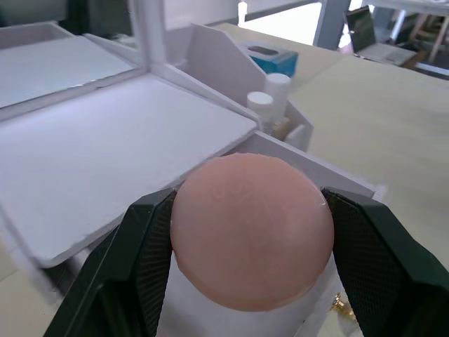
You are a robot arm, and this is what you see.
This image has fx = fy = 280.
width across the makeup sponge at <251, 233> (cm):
5.2
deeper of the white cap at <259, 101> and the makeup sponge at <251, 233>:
white cap
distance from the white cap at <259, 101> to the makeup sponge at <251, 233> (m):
0.184
